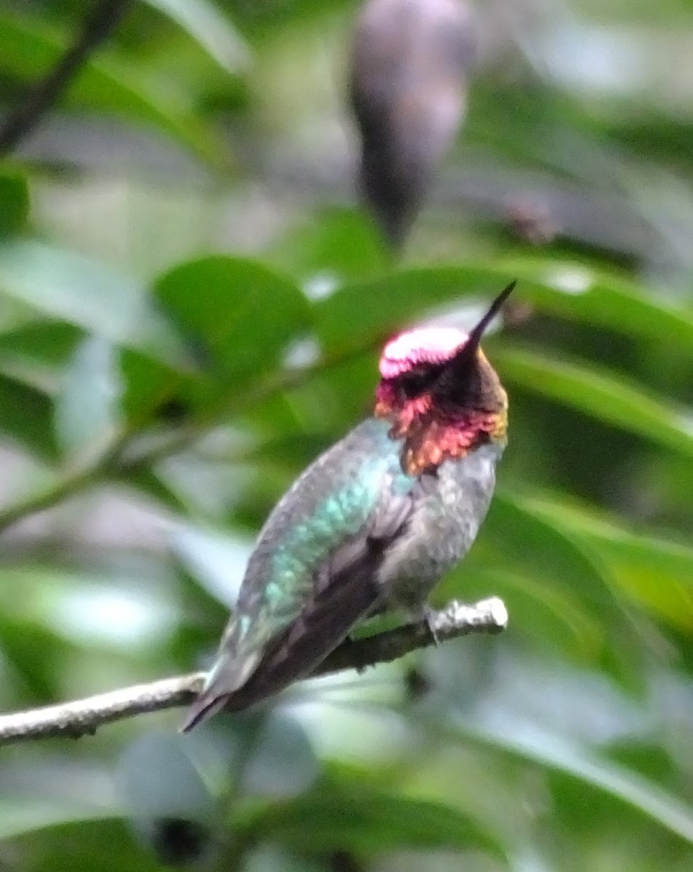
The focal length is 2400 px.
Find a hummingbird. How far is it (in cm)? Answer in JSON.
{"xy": [370, 515], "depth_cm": 40.5}
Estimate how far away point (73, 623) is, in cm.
55.0
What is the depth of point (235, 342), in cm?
47.3
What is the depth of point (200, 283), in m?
0.470
